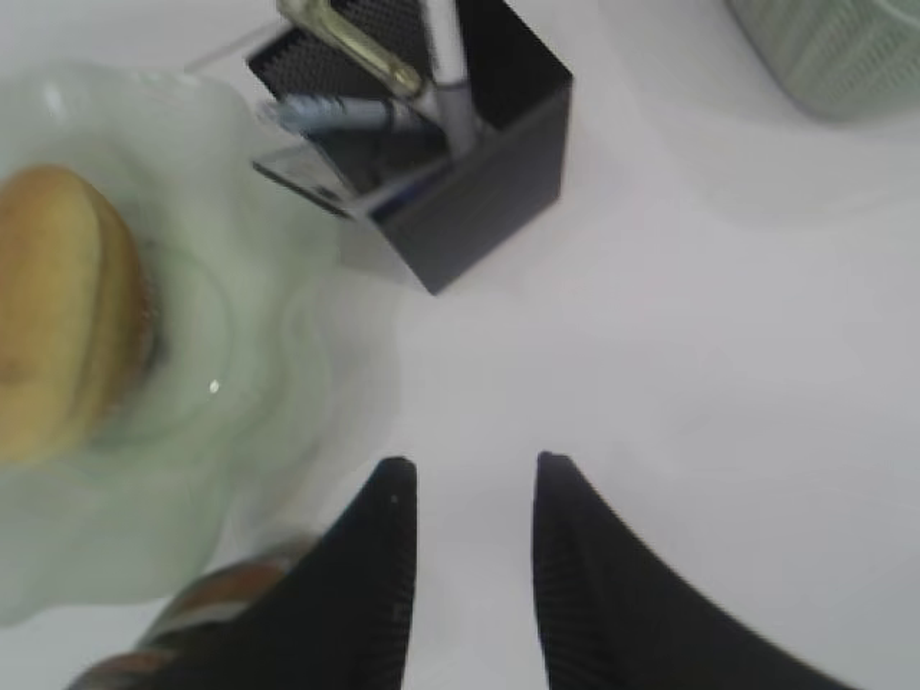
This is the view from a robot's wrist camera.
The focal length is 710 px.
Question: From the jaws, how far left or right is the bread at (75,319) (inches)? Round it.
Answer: Roughly 6 in to the left.

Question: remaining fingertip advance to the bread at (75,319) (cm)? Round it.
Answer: Approximately 14 cm.

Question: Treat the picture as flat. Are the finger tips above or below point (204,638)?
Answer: In the picture, the finger tips are above point (204,638).

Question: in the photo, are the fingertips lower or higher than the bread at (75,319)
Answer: The fingertips are lower in the photo.

